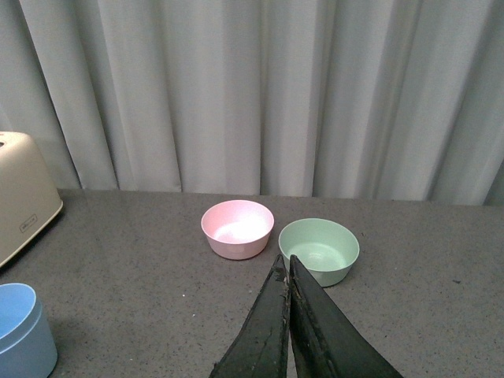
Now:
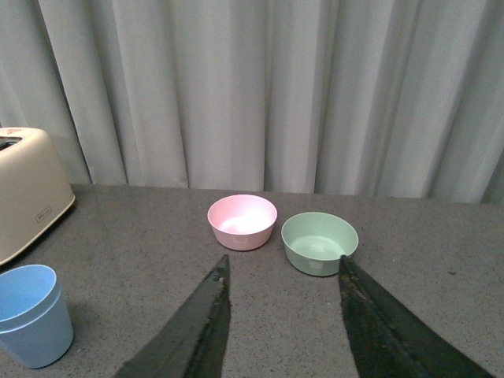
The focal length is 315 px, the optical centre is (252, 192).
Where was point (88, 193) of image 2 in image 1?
[77, 198]
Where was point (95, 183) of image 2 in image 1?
[85, 188]
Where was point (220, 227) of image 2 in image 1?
[214, 235]
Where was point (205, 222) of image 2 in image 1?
[199, 229]
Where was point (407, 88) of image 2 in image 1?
[408, 87]
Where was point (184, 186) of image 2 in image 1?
[177, 190]
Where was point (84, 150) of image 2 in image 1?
[72, 154]
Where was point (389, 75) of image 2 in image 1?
[389, 74]
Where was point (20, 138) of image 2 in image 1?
[2, 144]
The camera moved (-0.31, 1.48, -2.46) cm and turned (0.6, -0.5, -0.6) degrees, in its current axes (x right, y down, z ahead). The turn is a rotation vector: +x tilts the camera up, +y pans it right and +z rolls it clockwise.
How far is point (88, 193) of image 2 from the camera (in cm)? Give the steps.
Same point in image 1: (77, 198)
Lens distortion: small
Without the rotation = (77, 198) rotated by (-0.6, 0.5, 0.6) degrees = (80, 199)
Parallax in x = 80 - 88 = -8 px, too small to triangulate
Depth ≈ 69.3 cm
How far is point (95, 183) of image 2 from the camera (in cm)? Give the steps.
Same point in image 1: (85, 188)
Lens distortion: small
Without the rotation = (85, 188) rotated by (-0.6, 0.5, 0.6) degrees = (89, 190)
Parallax in y = 190 - 183 = 7 px, too small to triangulate
Depth ≈ 72.8 cm
